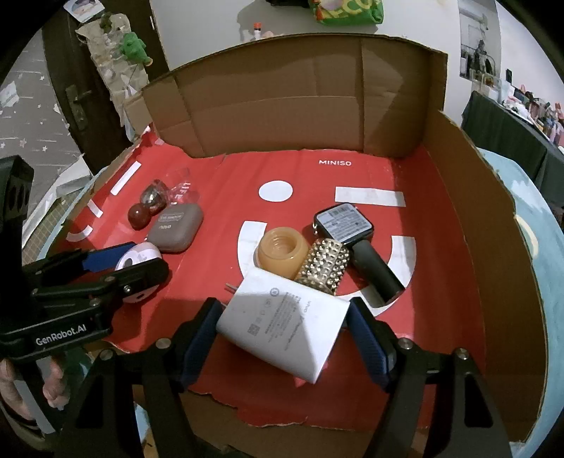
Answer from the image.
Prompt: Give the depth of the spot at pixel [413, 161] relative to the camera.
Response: 18.9 cm.

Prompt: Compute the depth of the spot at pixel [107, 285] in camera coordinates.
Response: 9.1 cm.

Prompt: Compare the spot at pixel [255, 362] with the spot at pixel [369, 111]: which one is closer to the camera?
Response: The spot at pixel [255, 362].

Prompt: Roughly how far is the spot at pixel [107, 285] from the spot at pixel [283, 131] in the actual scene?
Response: 22.6 cm.

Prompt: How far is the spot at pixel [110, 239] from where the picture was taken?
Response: 18.4 cm.

